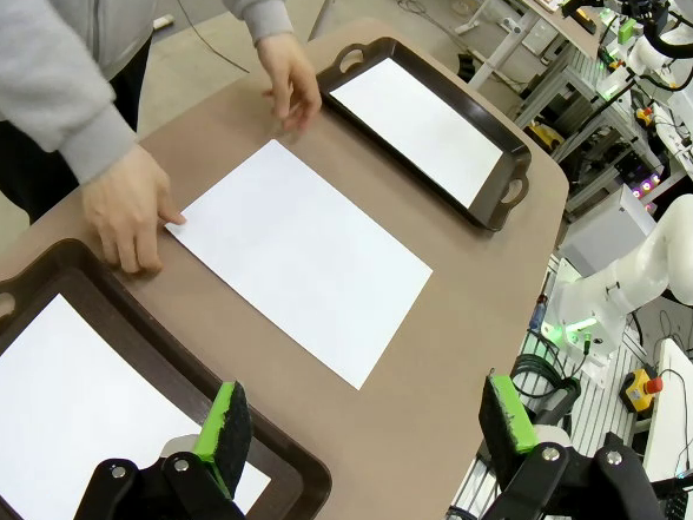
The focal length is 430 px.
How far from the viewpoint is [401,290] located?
0.562 meters

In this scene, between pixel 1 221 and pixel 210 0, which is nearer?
pixel 1 221

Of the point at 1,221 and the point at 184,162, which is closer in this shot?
the point at 184,162

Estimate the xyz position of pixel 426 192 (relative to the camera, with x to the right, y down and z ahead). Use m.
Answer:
(0.126, -0.106, 0.663)

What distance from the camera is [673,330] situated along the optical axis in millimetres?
2519

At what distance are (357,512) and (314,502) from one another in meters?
0.061

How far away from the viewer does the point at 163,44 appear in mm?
1777

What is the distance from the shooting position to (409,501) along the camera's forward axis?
1.434ft

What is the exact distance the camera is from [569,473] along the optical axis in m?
0.089

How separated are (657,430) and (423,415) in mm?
775

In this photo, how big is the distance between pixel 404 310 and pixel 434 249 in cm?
11.8

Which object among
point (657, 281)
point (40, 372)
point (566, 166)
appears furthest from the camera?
point (566, 166)

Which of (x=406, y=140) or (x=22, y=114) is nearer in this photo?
(x=22, y=114)

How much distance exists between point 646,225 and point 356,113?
1969 millimetres

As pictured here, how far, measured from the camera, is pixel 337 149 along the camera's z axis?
63.0cm

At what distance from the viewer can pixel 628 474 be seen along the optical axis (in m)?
0.078

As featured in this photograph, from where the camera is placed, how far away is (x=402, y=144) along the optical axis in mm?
686

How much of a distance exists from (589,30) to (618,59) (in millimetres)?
554

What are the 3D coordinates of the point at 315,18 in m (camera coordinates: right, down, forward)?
(-0.194, -1.477, 2.319)

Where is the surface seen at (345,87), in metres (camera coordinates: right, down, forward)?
(-0.001, -0.297, 0.697)

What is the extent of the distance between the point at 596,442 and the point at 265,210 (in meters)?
0.849

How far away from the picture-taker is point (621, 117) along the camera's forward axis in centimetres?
176.3

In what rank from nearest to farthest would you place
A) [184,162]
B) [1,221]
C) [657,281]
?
[184,162]
[657,281]
[1,221]
